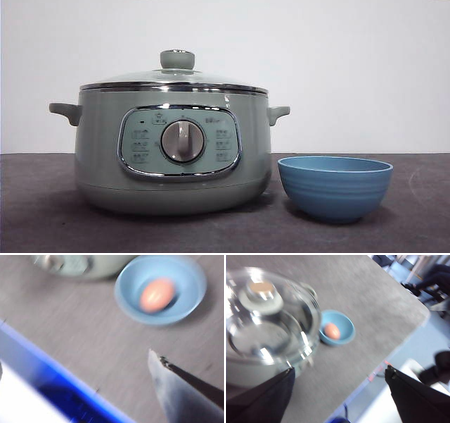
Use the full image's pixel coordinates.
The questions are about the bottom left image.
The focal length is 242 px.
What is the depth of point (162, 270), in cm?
38.9
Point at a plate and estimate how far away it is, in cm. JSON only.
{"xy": [186, 274], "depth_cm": 36.9}
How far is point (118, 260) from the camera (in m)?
0.39
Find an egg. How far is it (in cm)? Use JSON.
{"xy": [156, 295], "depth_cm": 36.4}
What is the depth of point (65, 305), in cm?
44.2
